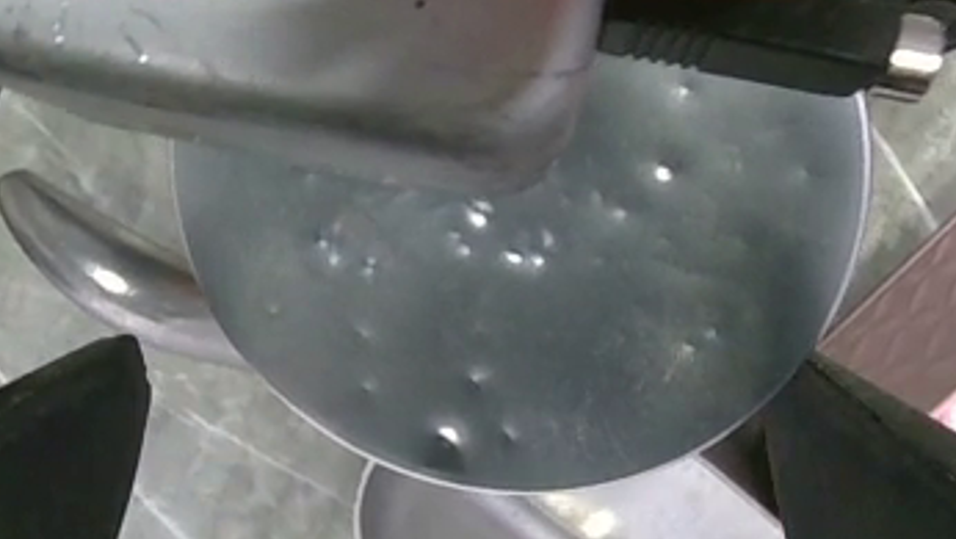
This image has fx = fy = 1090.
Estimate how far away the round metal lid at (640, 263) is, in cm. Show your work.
Real size ≈ 8.1 cm
Edge pixels: (236, 345), (864, 218)
Size in pixels = √((864 - 236)² + (345 - 218)²) = 641 px
Distance = focal length × real size / size in pixels = 1090 × 8.1 / 641 = 13.8 cm
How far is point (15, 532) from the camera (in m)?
0.111
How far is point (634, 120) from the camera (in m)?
0.126
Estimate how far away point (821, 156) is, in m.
0.125
